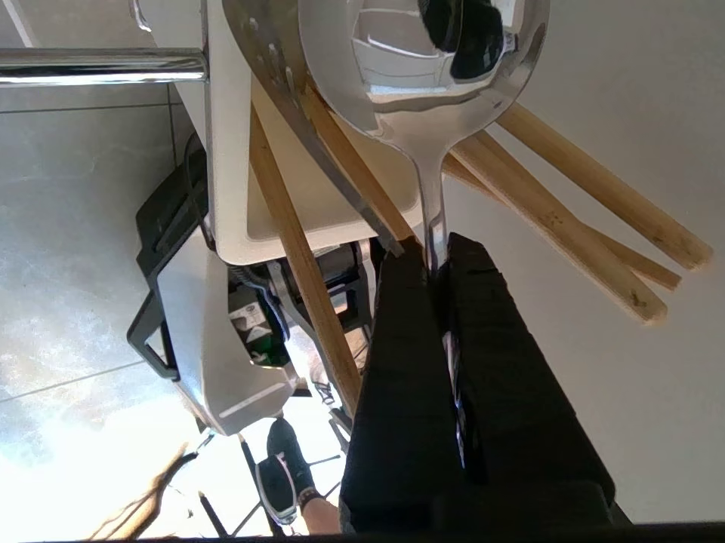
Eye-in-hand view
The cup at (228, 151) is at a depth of 12.7 centimeters.
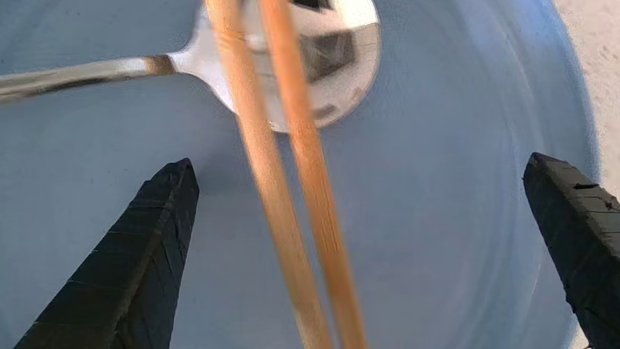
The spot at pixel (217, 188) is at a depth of 13.0 centimeters.
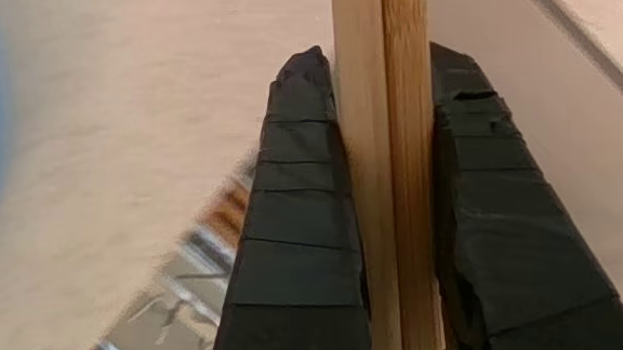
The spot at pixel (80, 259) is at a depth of 25.7 centimeters.
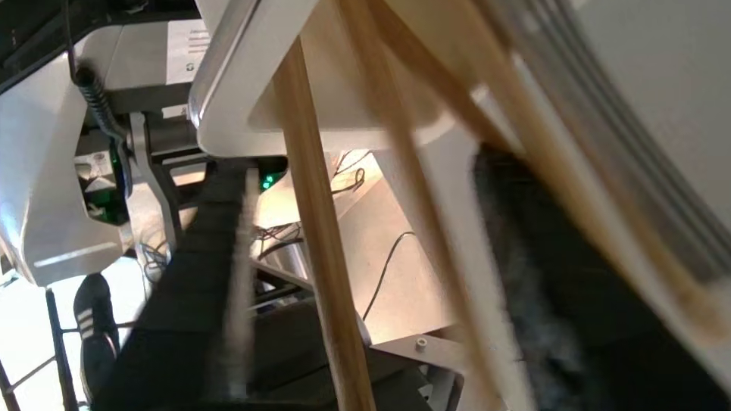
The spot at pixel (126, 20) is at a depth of 45.1 centimeters.
